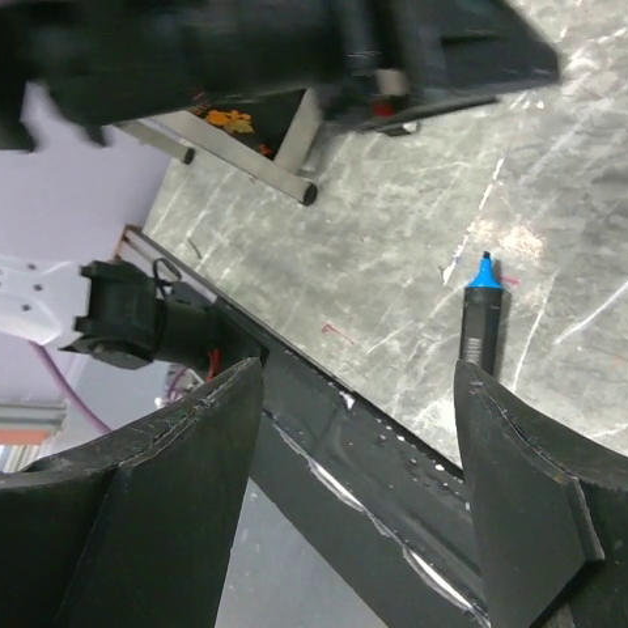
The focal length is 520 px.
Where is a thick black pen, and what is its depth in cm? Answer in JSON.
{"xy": [484, 293], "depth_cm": 34.6}
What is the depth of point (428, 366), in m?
0.382
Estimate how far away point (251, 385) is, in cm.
13.6
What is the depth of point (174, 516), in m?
0.086
